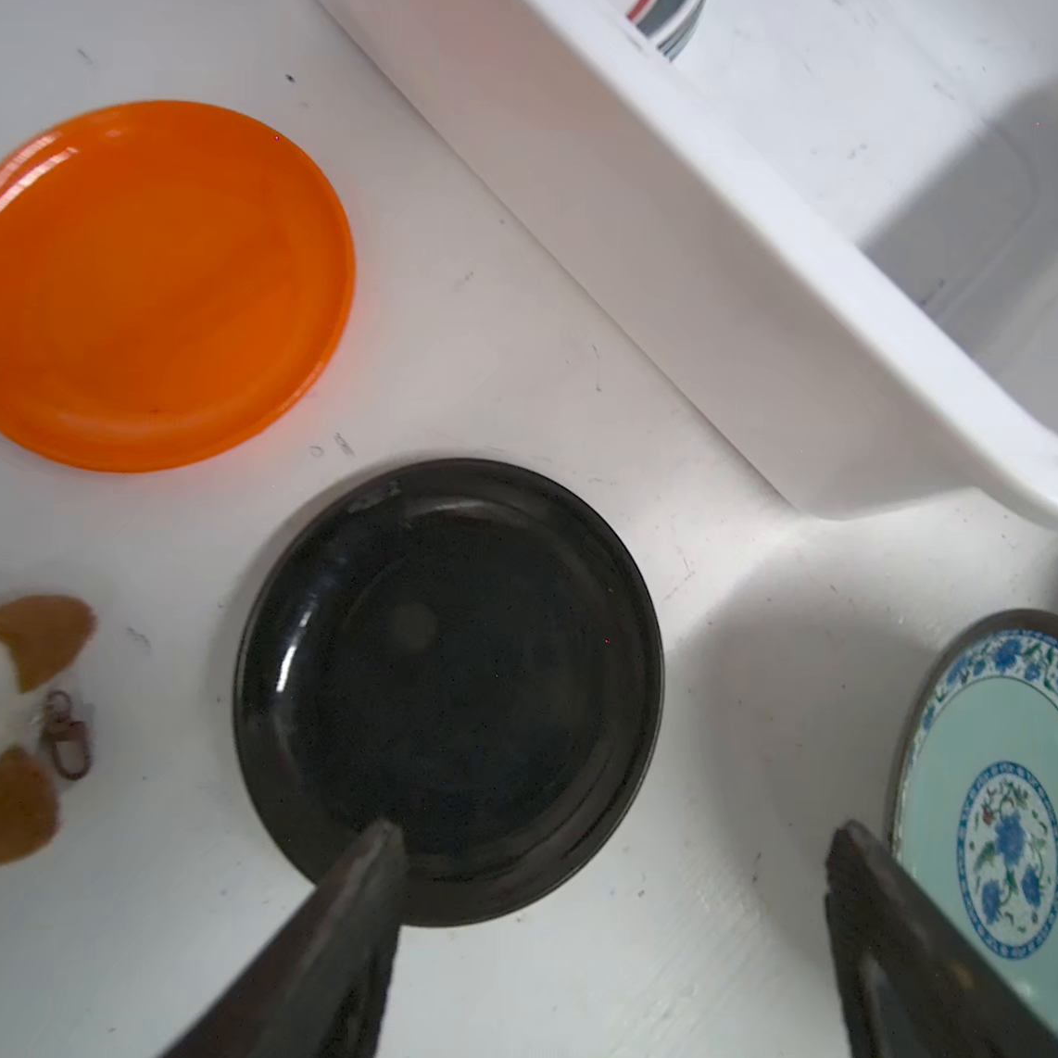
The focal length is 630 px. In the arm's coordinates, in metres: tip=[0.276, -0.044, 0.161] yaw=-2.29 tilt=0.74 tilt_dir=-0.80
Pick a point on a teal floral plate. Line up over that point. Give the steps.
Teal floral plate: at (1008, 820)
Spot straight below the gripper: (575, 754)
Offset right in the picture ≈ 0.149 m
Offset up in the picture ≈ -0.020 m
Picture right, in the arm's axes = (cos(yaw), sin(yaw)) = (cos(-2.29), sin(-2.29)) = (-0.659, -0.752)
Picture up, in the arm's axes = (-sin(yaw), cos(yaw)) = (0.752, -0.659)
Move = offset right · picture right + offset up · picture up = 0.149 · (-0.659, -0.752) + (-0.020) · (0.752, -0.659) = (-0.113, -0.099) m
Goal = tip + move = (0.276, -0.044) + (-0.113, -0.099) = (0.163, -0.143) m
Length of the move = √((-0.113)² + (-0.099)²) = 0.150 m
Already lined up (within 0.02 m)? 0.150 ≥ 0.02, so no
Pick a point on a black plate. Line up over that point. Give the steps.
Black plate: at (447, 686)
Spot straight below the gripper: (575, 754)
Offset right in the picture ≈ -0.047 m
Offset up in the picture ≈ 0.022 m
Picture right, in the arm's axes = (cos(yaw), sin(yaw)) = (cos(-2.29), sin(-2.29)) = (-0.659, -0.752)
Picture up, in the arm's axes = (-sin(yaw), cos(yaw)) = (0.752, -0.659)
Move = offset right · picture right + offset up · picture up = -0.047 · (-0.659, -0.752) + 0.022 · (0.752, -0.659) = (0.048, 0.021) m
Goal = tip + move = (0.276, -0.044) + (0.048, 0.021) = (0.324, -0.023) m
Length of the move = √(0.048² + 0.021²) = 0.052 m
Already lined up (within 0.02 m)? 0.052 ≥ 0.02, so no
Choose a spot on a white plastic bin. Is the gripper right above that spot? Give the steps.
White plastic bin: at (786, 241)
Spot straight below the gripper: (575, 754)
Offset right in the picture ≈ 0.037 m
Offset up in the picture ≈ 0.105 m
Picture right, in the arm's axes = (cos(yaw), sin(yaw)) = (cos(-2.29), sin(-2.29)) = (-0.659, -0.752)
Picture up, in the arm's axes = (-sin(yaw), cos(yaw)) = (0.752, -0.659)
Move = offset right · picture right + offset up · picture up = 0.037 · (-0.659, -0.752) + 0.105 · (0.752, -0.659) = (0.055, -0.097) m
Goal = tip + move = (0.276, -0.044) + (0.055, -0.097) = (0.331, -0.141) m
Length of the move = √(0.055² + (-0.097)²) = 0.112 m
Lined up (within 0.02 m)? 0.112 ≥ 0.02, so no
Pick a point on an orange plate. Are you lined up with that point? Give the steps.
Orange plate: at (142, 278)
Spot straight below the gripper: (575, 754)
Offset right in the picture ≈ -0.179 m
Offset up in the picture ≈ 0.173 m
Picture right, in the arm's axes = (cos(yaw), sin(yaw)) = (cos(-2.29), sin(-2.29)) = (-0.659, -0.752)
Picture up, in the arm's axes = (-sin(yaw), cos(yaw)) = (0.752, -0.659)
Move = offset right · picture right + offset up · picture up = -0.179 · (-0.659, -0.752) + 0.173 · (0.752, -0.659) = (0.248, 0.021) m
Goal = tip + move = (0.276, -0.044) + (0.248, 0.021) = (0.524, -0.023) m
Length of the move = √(0.248² + 0.021²) = 0.249 m
Lined up (within 0.02 m)? 0.249 ≥ 0.02, so no
